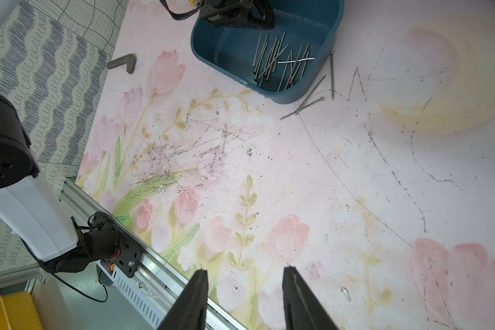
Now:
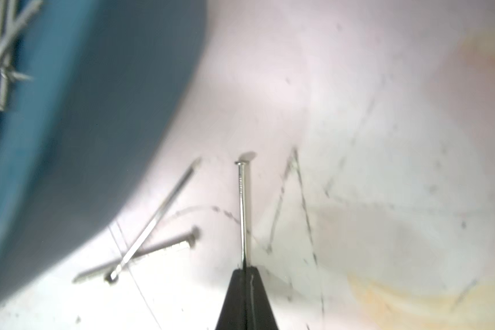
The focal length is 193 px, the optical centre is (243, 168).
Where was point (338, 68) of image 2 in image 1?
[370, 43]
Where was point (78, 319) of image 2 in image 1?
[279, 133]
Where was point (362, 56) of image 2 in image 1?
[378, 38]
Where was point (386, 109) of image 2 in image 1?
[388, 50]
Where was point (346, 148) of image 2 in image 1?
[375, 64]
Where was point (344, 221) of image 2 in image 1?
[375, 86]
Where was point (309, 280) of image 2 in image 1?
[364, 108]
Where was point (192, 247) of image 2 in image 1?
[321, 103]
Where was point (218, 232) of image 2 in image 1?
[330, 97]
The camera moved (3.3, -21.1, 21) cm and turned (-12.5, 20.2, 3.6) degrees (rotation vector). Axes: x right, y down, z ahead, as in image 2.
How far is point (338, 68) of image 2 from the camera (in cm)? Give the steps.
Match in image 1: (370, 43)
Lens distortion: small, but non-square pixels can throw off triangulation
Depth ≈ 8.5 cm
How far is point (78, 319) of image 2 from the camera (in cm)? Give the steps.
Match in image 1: (279, 133)
Lens distortion: small, but non-square pixels can throw off triangulation
Depth ≈ 11.0 cm
